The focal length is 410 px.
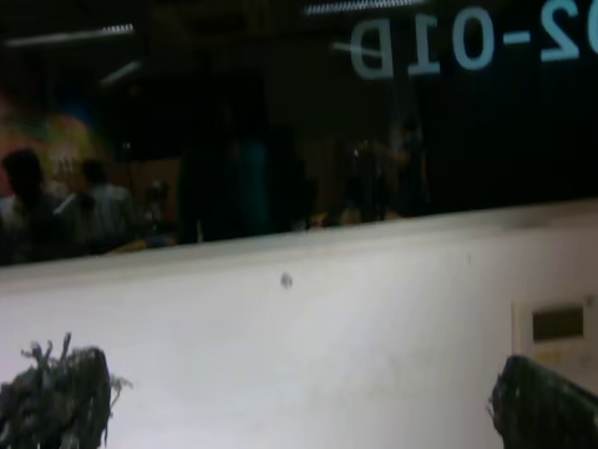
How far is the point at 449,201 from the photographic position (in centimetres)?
63.0

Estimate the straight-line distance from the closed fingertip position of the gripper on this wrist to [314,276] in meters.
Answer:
0.506

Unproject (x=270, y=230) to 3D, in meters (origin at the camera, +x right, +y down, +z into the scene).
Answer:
(-0.043, 0.009, 0.633)

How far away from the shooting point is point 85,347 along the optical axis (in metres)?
0.617

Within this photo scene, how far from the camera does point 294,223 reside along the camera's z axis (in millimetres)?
633

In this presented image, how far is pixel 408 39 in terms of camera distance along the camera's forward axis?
594 millimetres

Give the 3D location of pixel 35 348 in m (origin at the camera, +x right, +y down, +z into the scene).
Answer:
(-0.399, 0.188, 0.617)

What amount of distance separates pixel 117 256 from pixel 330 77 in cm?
41.9

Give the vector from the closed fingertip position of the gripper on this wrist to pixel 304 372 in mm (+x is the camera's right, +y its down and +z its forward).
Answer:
(7, 193, 530)

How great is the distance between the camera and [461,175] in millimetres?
623

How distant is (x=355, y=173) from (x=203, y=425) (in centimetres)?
46.2

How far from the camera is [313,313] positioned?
609 mm

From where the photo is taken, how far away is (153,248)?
0.631m

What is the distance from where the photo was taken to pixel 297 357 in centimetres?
62.1

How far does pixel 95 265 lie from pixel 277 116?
1.150 ft

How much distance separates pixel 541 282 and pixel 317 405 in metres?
0.394

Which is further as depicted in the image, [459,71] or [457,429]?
[457,429]

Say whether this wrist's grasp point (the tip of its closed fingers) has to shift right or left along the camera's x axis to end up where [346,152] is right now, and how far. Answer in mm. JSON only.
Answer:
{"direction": "right", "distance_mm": 72}

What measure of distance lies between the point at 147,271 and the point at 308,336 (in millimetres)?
257

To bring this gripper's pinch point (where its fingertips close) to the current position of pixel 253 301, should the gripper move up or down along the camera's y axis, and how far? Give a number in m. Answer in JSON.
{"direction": "down", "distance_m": 0.079}

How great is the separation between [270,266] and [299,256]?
0.045m

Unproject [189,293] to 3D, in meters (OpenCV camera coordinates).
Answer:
(-0.161, 0.102, 0.602)

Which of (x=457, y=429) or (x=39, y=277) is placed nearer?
(x=39, y=277)

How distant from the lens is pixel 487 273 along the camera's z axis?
1.967ft
